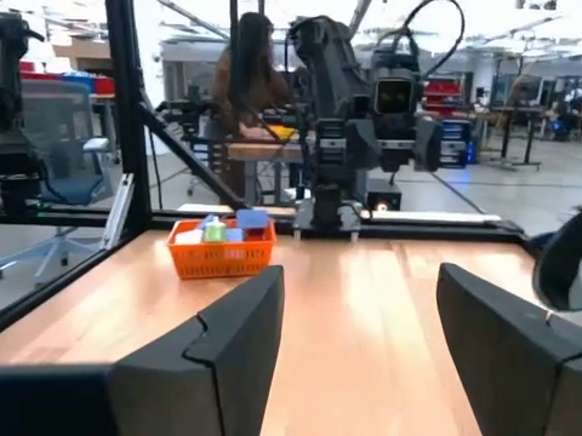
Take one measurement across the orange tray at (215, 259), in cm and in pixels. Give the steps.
Physical size ≈ 13.9 cm
Edge pixels: (170, 250), (273, 245)
Apparent size = sqrt((273 - 170)^2 + (250 - 245)^2) = 103 px
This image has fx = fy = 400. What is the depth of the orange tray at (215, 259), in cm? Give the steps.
Depth = focal length * physical size / apparent size = 400 * 13.9 / 103 = 54.0 cm
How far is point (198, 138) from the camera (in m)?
2.150
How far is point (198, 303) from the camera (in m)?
0.501
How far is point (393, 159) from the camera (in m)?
0.484
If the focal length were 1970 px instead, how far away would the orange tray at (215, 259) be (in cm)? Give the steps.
Depth = focal length * physical size / apparent size = 1970 * 13.9 / 103 = 265.9 cm
